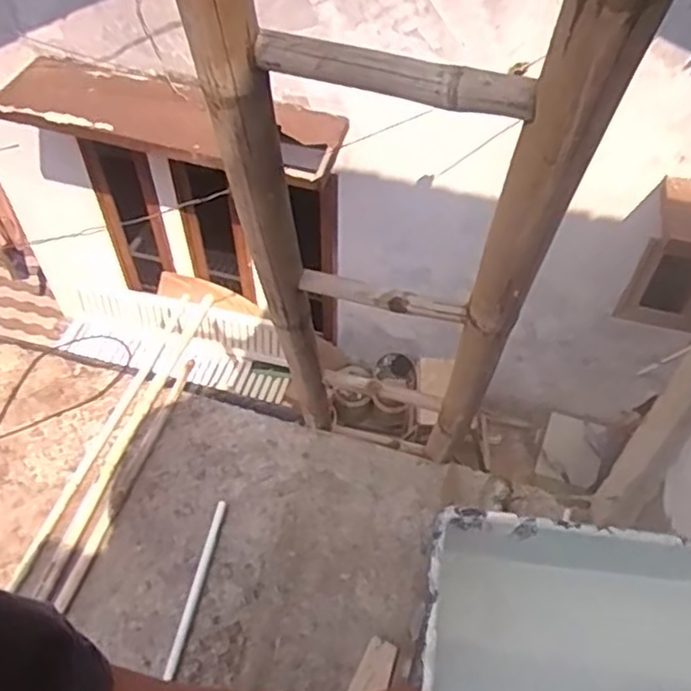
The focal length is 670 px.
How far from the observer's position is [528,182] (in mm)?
620

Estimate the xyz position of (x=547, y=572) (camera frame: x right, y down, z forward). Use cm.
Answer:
(16.6, 18.5, 55.4)

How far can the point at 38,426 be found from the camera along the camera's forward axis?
1842mm

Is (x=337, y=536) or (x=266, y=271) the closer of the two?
(x=266, y=271)

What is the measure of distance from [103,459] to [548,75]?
1.554 m

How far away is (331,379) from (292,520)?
413 millimetres

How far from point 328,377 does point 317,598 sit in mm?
500

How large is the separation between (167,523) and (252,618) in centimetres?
30.5

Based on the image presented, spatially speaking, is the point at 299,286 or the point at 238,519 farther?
the point at 238,519

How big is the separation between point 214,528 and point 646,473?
3.221 feet

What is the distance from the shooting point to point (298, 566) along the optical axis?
1581 millimetres

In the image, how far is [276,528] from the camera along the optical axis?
1.666m

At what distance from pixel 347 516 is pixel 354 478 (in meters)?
0.104

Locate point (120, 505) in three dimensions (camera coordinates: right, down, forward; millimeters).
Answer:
(-540, 382, 1677)

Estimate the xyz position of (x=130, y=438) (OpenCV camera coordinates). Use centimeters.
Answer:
(-55.7, 23.9, 179.5)

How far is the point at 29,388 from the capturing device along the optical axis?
1.917 m

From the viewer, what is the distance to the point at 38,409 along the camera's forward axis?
188.5 cm

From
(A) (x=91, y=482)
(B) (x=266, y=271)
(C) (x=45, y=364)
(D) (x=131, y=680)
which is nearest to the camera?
(D) (x=131, y=680)

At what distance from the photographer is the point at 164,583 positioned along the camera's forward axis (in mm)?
1569

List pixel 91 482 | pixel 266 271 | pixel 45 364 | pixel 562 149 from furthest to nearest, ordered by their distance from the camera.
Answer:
pixel 45 364 > pixel 91 482 > pixel 266 271 > pixel 562 149

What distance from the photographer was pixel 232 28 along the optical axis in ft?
1.831

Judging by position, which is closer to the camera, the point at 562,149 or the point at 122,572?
the point at 562,149

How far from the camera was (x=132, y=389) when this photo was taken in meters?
1.887
